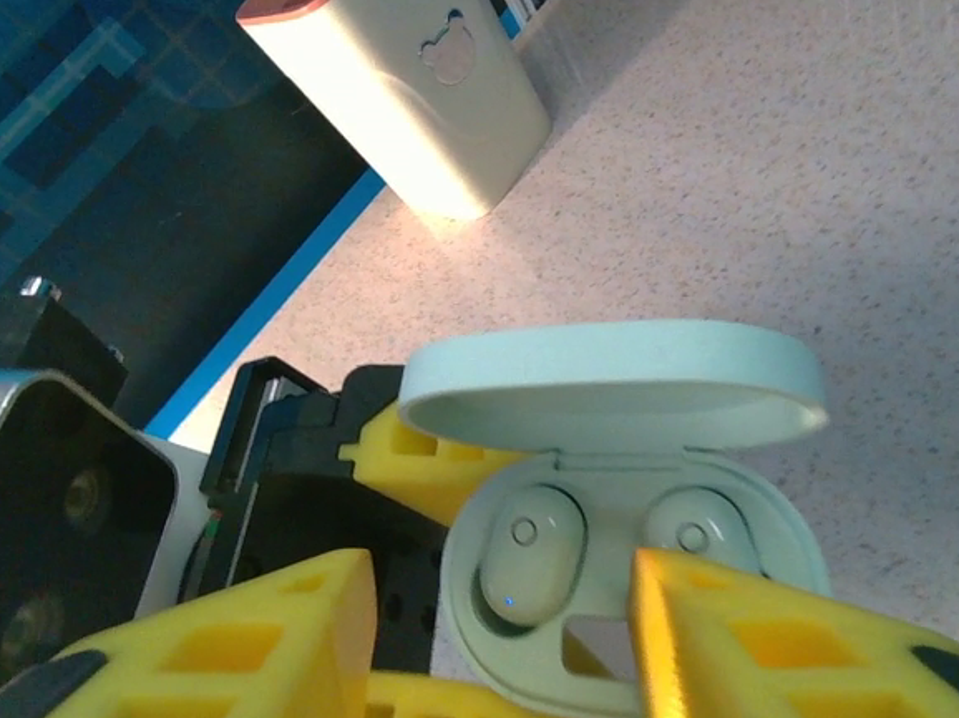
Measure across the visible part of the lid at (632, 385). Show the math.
Physical span ≈ 5.4 cm
Opposite edges: (402, 385), (822, 385)
Apparent span = 822 − 402 = 420 px
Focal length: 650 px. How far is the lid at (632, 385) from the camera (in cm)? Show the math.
Depth = focal length × physical span ÷ apparent span = 650 × 5.4 ÷ 420 = 8.4 cm
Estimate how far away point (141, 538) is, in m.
0.104
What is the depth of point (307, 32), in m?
0.405
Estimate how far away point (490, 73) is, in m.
0.482
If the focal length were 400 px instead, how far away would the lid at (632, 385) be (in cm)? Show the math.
Depth = focal length × physical span ÷ apparent span = 400 × 5.4 ÷ 420 = 5.1 cm
